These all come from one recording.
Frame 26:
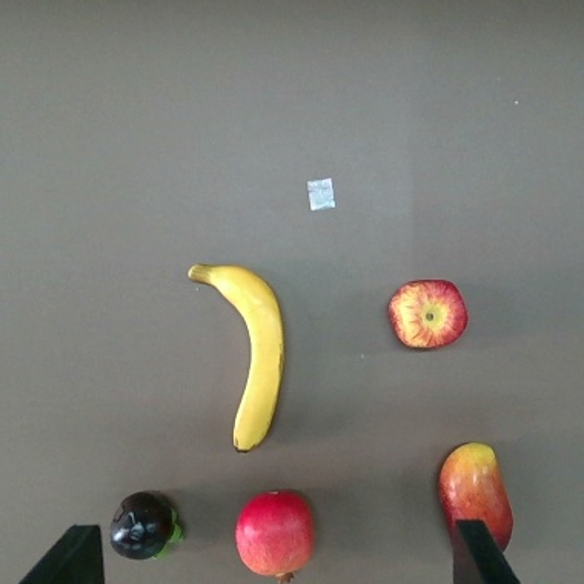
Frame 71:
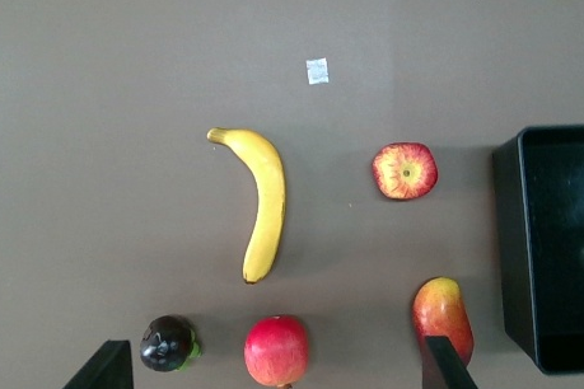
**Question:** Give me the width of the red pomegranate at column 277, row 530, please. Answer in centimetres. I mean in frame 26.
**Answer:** about 7.6 cm

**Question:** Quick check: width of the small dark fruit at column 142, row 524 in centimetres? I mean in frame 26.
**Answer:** about 6.6 cm

